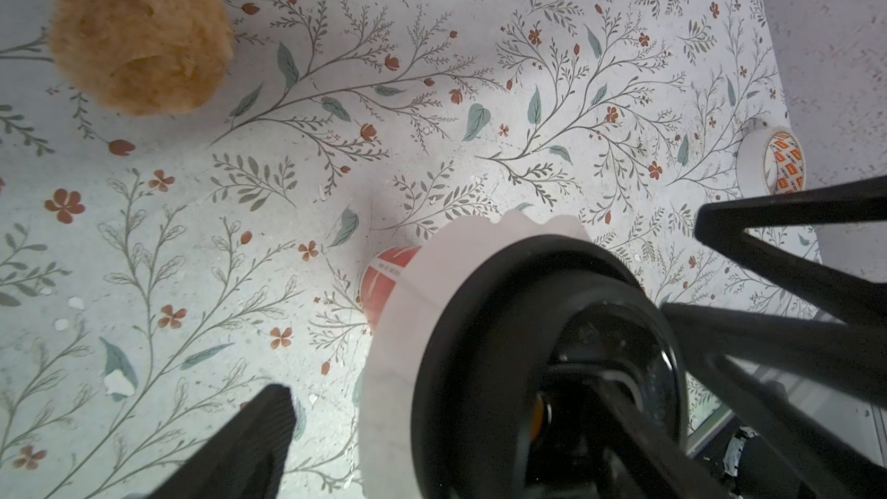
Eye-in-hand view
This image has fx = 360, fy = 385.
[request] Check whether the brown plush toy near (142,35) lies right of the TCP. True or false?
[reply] false
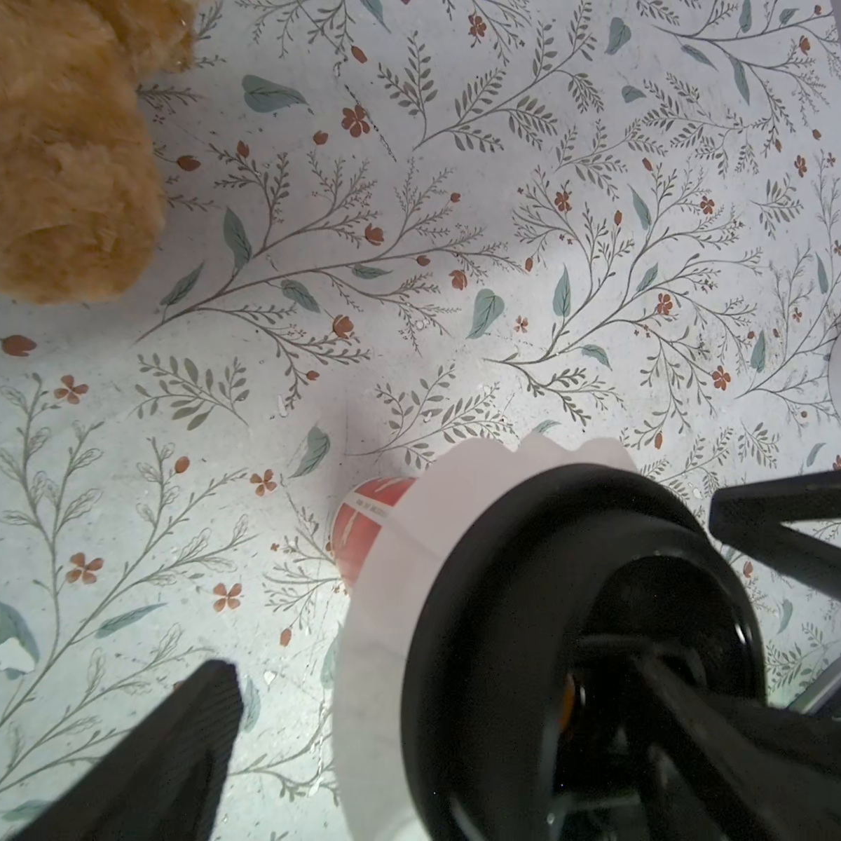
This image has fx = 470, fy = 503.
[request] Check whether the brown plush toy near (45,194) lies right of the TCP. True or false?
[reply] false
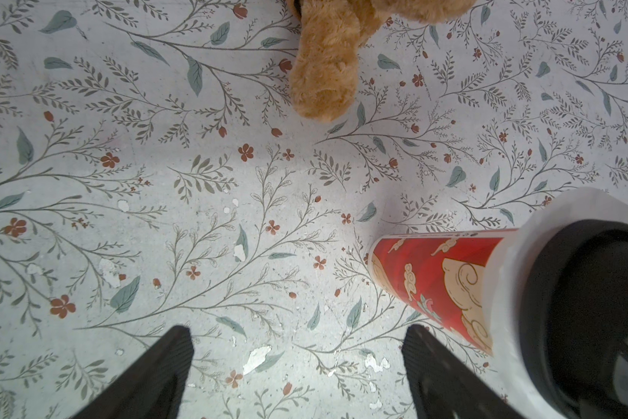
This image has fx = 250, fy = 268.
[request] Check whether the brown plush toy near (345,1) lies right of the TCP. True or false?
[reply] true
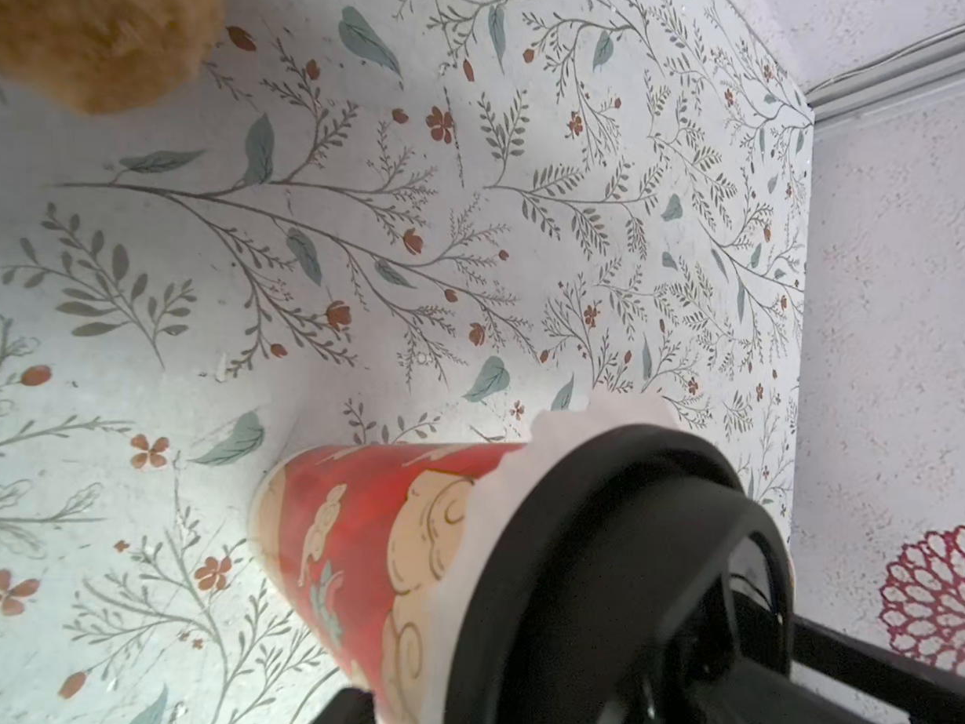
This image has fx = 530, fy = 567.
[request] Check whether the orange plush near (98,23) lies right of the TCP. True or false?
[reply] false
